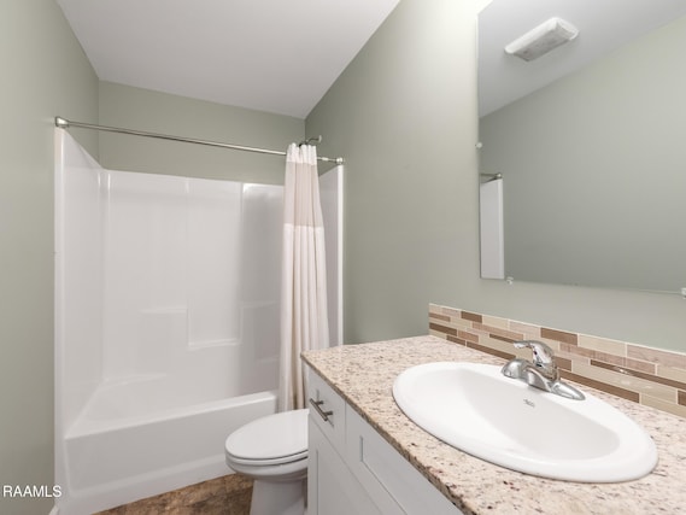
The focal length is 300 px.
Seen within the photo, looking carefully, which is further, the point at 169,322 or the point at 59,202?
the point at 169,322

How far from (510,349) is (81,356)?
2094 mm

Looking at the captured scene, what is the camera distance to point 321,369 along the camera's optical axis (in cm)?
85

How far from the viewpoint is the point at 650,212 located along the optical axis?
2.21 ft

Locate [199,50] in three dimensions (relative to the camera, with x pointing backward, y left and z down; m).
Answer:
(-1.77, 0.85, -1.23)

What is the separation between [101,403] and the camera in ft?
6.05

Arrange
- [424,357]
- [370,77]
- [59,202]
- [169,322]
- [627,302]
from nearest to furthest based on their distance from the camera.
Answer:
[627,302] < [424,357] < [59,202] < [370,77] < [169,322]

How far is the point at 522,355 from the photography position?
90cm

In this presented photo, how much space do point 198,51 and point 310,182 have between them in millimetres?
1023

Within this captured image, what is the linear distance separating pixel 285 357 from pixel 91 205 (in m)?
1.51

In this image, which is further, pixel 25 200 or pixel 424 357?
pixel 25 200

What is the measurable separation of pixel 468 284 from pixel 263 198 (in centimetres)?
188

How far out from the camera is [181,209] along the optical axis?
2262mm

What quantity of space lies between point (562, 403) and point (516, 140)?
0.75m

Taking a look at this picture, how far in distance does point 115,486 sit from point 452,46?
246 cm

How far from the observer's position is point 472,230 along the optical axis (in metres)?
1.09

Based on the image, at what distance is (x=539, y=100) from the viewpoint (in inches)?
35.1

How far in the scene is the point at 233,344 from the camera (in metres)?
2.38

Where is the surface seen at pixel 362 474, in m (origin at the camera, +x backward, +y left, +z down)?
(-0.68, -0.04, 0.49)

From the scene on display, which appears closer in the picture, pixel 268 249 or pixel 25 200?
pixel 25 200

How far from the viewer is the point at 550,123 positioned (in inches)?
33.8

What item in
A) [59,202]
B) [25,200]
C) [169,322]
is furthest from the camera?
[169,322]

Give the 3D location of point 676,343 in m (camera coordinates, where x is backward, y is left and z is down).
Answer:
(-0.63, -0.70, 0.18)
